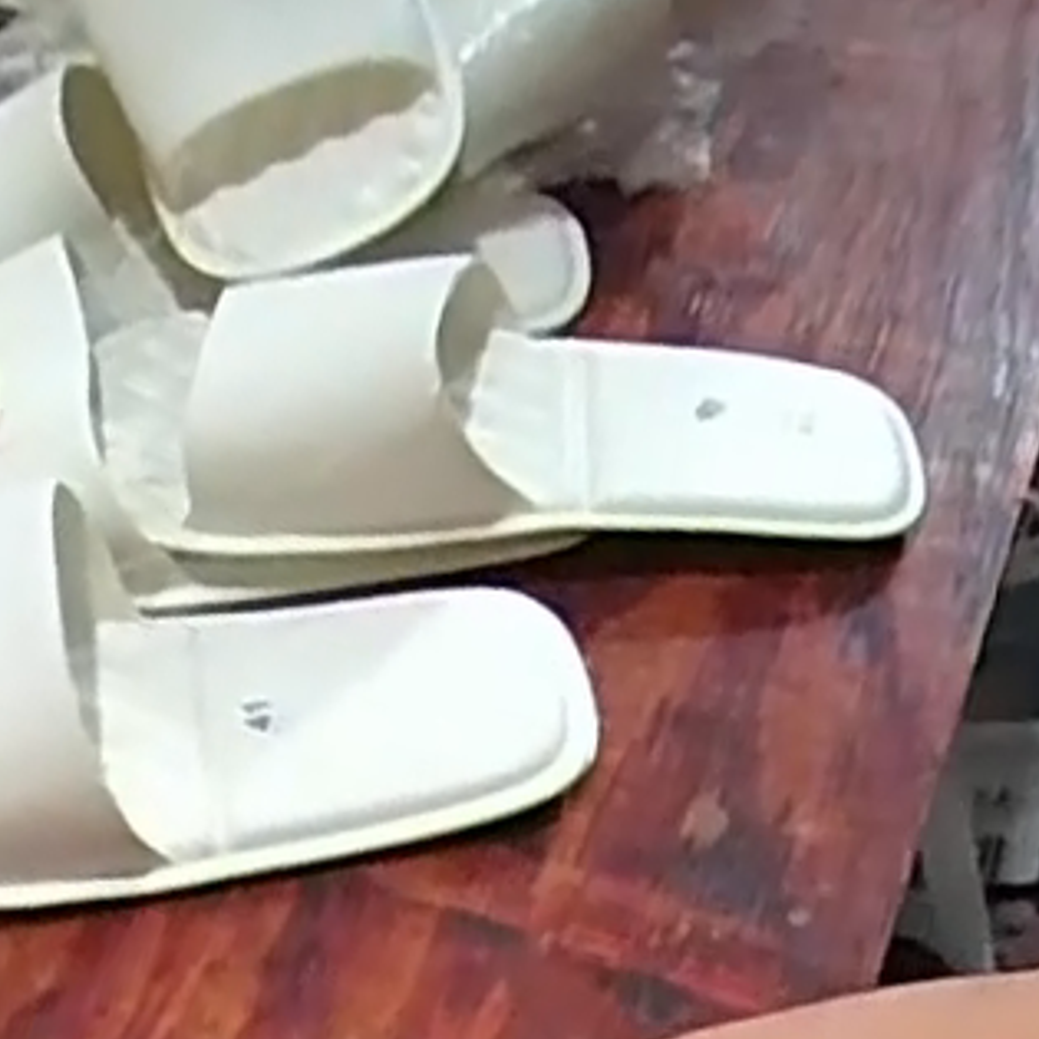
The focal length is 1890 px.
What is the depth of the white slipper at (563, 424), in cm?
51.1
